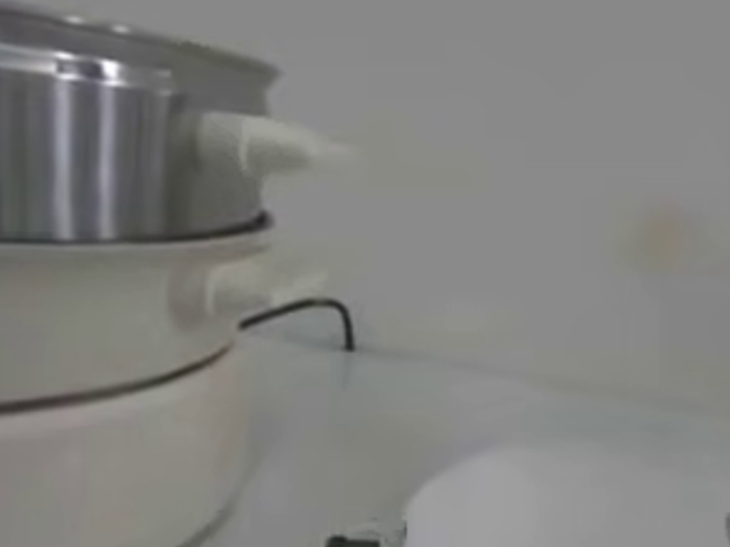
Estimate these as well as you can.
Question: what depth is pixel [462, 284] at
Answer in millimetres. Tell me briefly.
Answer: The distance between the lens and pixel [462, 284] is 708 millimeters.

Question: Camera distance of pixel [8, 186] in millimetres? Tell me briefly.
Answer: Pixel [8, 186] has a depth from the camera of 296 millimeters.

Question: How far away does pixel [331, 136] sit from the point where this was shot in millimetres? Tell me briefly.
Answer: From where the picture was taken, pixel [331, 136] is about 716 millimeters away.

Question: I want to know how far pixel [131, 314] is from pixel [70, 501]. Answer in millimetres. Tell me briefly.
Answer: Pixel [131, 314] and pixel [70, 501] are 74 millimeters apart.

